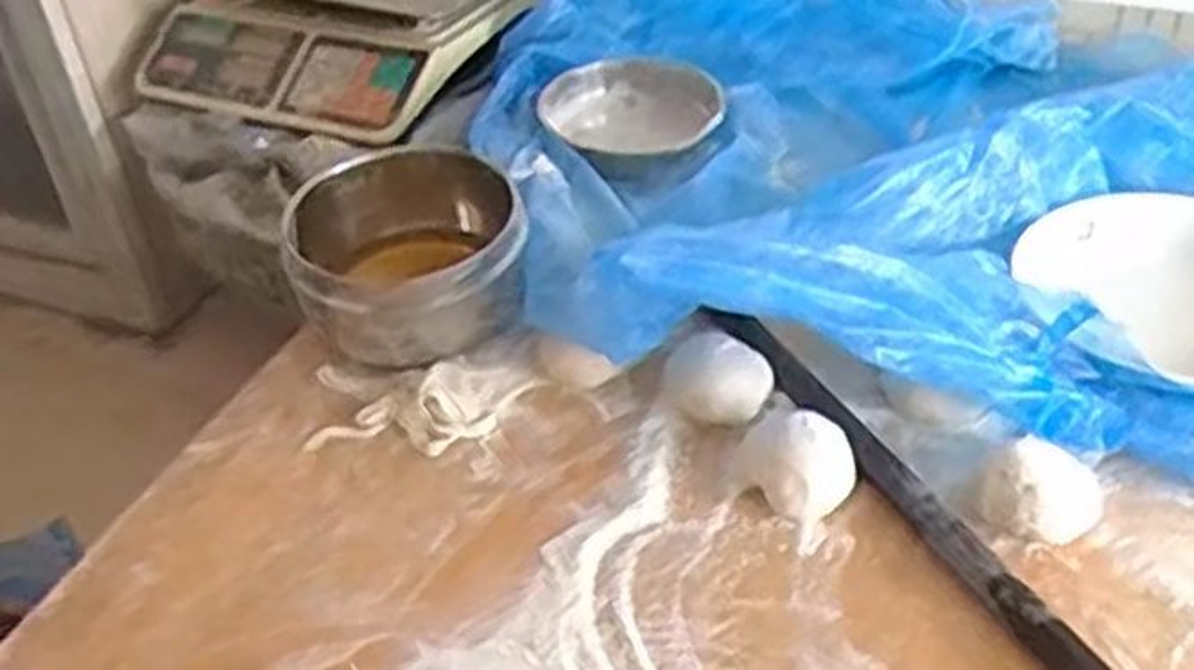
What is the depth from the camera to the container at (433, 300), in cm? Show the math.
Edge pixels: (280, 256), (523, 256)
Real span across the view ≈ 16.4 cm
Span in pixels = 523 − 280 = 243 px
Focal length ≈ 1240 px
Distance = focal length × real span / span in pixels = 1240 × 16.4 / 243 = 83.7 cm
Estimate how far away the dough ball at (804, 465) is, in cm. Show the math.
Edge pixels: (763, 417), (840, 505)
Real span across the view ≈ 6.7 cm
Span in pixels = √((840 − 763)² + (505 − 417)²) = 117 px
Distance = focal length × real span / span in pixels = 1240 × 6.7 / 117 = 71.0 cm
